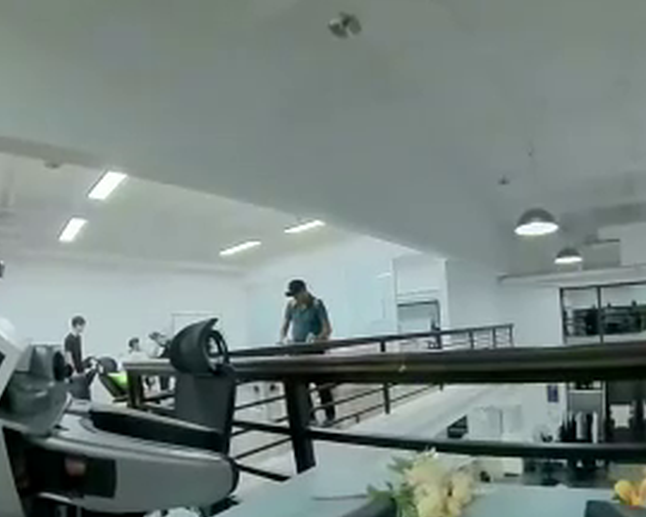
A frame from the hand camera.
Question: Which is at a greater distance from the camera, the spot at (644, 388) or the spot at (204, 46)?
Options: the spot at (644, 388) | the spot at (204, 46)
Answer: the spot at (644, 388)

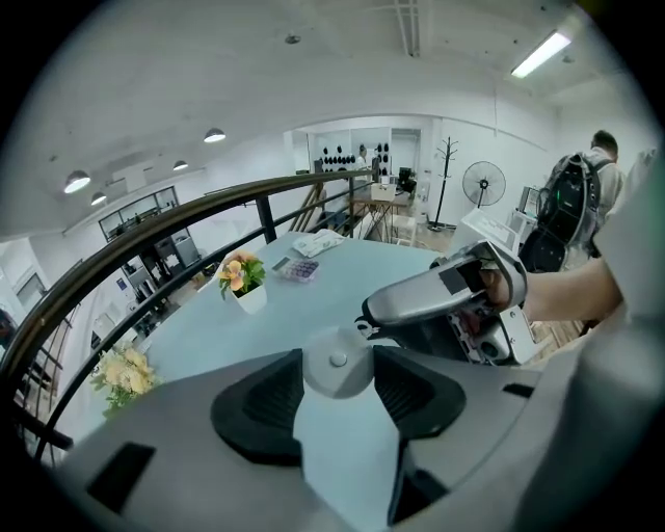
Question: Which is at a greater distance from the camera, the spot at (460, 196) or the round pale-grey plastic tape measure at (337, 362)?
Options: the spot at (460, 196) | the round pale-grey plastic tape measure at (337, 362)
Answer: the spot at (460, 196)

